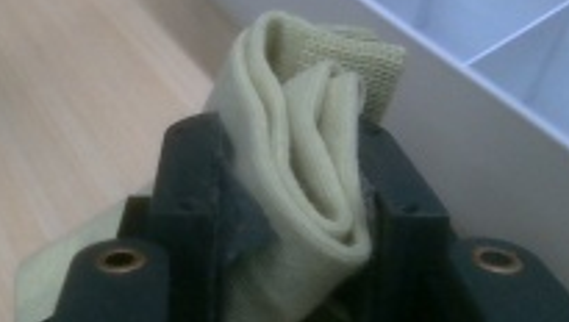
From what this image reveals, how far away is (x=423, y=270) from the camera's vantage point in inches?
3.10

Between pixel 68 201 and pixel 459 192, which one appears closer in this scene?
pixel 459 192

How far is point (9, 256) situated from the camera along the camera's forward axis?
0.23 metres

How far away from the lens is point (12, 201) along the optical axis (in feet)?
0.79

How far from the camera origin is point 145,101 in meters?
0.27

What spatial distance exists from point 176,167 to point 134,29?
23.7 centimetres

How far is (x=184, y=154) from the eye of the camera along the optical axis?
87mm

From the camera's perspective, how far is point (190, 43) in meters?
0.29

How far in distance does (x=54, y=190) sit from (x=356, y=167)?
7.44 inches

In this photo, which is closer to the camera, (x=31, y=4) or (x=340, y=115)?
(x=340, y=115)

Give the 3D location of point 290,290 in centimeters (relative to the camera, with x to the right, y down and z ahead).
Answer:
(0.0, 1.7, 8.1)

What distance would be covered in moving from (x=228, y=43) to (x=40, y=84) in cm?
9.4

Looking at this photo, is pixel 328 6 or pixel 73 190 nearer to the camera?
pixel 328 6

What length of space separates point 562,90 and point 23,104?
232 mm

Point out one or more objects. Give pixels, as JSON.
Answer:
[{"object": "cloth", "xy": [298, 87]}]

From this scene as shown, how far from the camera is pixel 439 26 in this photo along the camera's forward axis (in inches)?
11.32

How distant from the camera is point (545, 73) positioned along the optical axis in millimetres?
250

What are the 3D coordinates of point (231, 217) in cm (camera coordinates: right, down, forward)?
(-0.7, 0.8, 8.3)
